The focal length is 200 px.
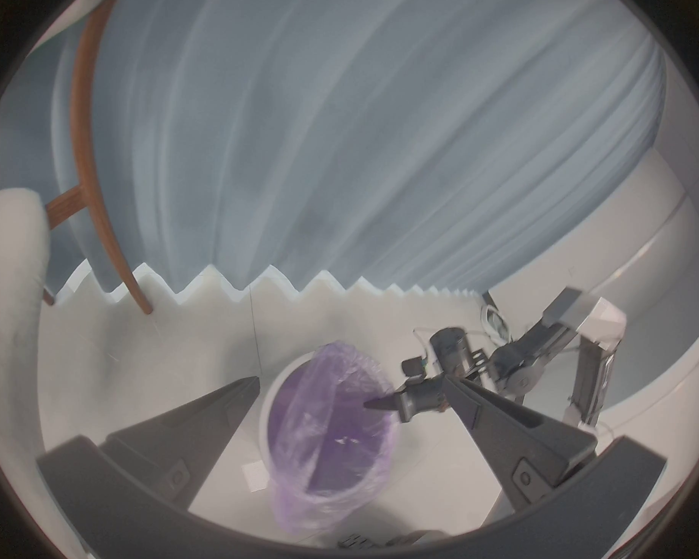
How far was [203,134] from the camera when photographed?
219 millimetres

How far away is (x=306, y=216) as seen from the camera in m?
0.487

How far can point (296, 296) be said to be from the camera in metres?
0.695

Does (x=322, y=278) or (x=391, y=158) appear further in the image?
(x=322, y=278)

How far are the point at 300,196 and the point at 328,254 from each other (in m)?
0.175

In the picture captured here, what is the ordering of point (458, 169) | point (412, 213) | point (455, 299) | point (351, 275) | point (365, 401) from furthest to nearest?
1. point (455, 299)
2. point (351, 275)
3. point (412, 213)
4. point (458, 169)
5. point (365, 401)

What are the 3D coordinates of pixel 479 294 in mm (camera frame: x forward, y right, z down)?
(1862, 1383, 158)

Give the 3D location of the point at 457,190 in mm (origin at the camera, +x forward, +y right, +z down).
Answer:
(451, 282, -235)

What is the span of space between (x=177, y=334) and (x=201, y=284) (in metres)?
0.172

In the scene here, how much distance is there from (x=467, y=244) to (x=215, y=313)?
993 millimetres

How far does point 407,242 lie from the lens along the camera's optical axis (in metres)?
0.682

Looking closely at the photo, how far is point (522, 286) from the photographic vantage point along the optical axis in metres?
1.602

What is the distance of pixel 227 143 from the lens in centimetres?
27.7

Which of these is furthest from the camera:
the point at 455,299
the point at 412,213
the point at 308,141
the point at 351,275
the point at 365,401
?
the point at 455,299

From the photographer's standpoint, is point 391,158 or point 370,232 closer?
point 391,158

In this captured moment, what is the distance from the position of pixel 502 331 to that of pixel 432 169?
193.2 centimetres

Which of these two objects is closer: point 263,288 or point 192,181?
point 192,181

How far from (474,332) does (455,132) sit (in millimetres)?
1440

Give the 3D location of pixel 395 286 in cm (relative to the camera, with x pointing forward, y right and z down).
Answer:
(105.2, 25.0, 4.0)

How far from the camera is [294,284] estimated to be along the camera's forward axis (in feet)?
2.172

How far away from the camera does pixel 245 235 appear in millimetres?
406

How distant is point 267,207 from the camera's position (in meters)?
0.346

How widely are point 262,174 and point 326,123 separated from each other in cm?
13.9
